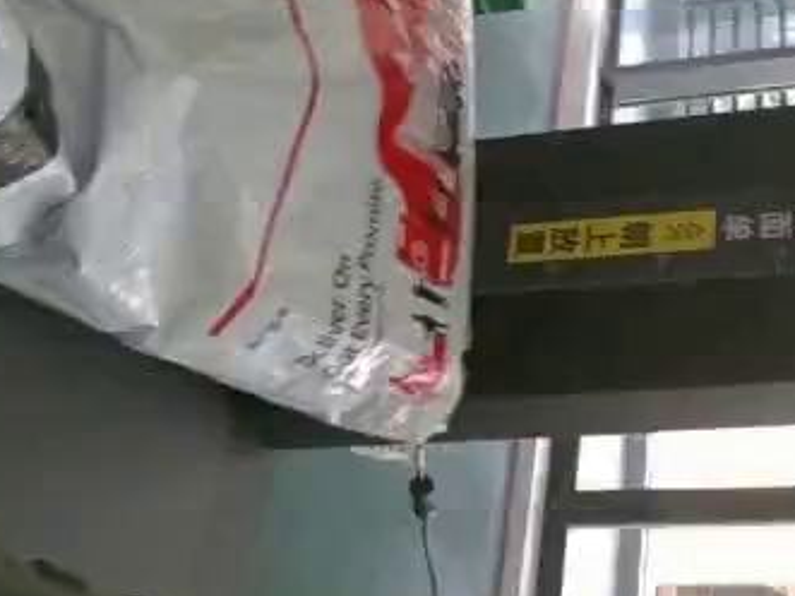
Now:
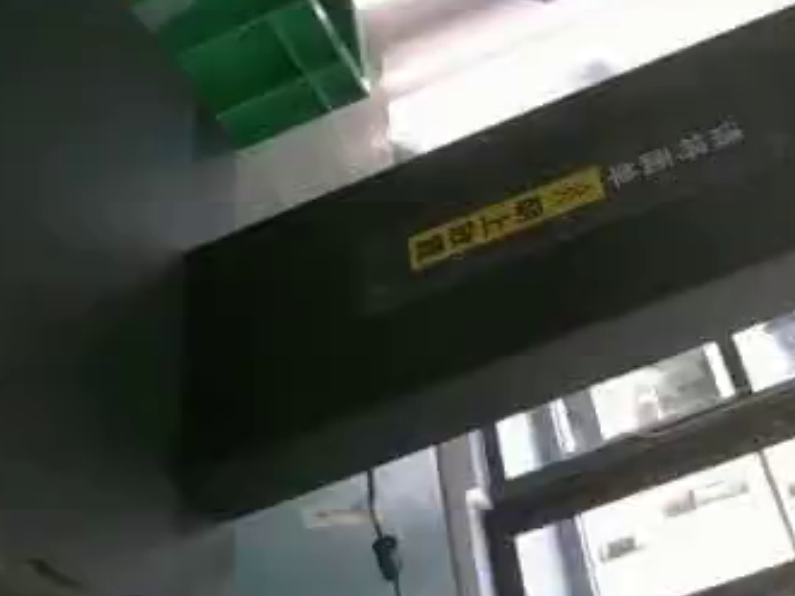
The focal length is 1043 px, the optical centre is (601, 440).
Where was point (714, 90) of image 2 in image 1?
out of view
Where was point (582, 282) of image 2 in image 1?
[662, 337]
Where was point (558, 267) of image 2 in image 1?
[644, 312]
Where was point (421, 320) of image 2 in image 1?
[500, 322]
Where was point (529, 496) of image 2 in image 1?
hidden
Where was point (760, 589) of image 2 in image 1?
out of view
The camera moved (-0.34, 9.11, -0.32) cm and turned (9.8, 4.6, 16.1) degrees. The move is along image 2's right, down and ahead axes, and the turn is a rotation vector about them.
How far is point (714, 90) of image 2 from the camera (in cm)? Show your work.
Same point in image 1: out of view, so can't triangulate
Depth ≈ 44.5 cm
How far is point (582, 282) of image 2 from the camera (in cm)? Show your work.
Same point in image 1: (662, 337)
Lens distortion: small
Corrected for the turn = (662, 337) rotated by (-9.8, -4.6, -16.1) degrees = (573, 513)
Disparity in y = 513 − 282 = 231 px
Pixels from centre = 513 − 440 = 73 px
Depth = (focal length × move down − pixels from centre × move ahead) ÷ disparity = (1043 × 9.11 − 73 × (-0.32)) ÷ 231 = (9501.73 − (-23.36)) ÷ 231 = 9525.09 ÷ 231 = 41.2 cm
